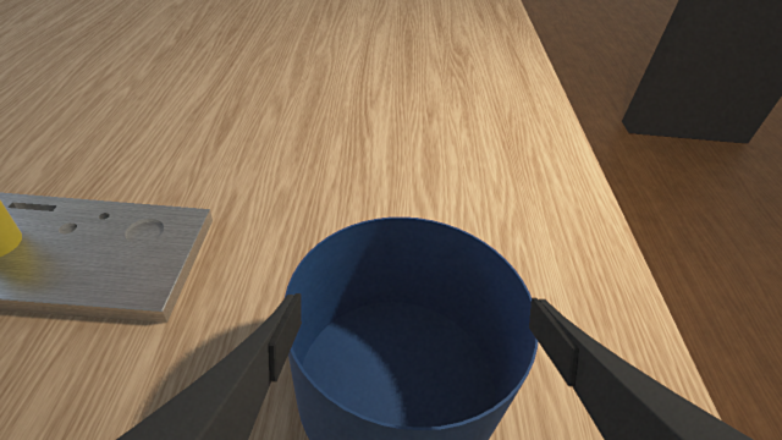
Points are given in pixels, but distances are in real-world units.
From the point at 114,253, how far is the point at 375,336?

16.7 cm

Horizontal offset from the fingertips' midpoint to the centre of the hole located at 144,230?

20.1 cm

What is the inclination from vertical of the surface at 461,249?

1°

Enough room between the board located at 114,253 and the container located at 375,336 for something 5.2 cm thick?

yes

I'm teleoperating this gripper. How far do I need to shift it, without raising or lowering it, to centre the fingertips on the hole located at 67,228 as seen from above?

23.9 cm

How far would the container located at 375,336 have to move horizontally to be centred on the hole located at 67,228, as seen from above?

22.8 cm

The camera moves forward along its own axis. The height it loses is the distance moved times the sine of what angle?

43°

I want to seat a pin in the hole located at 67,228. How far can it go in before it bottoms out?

0.3 cm

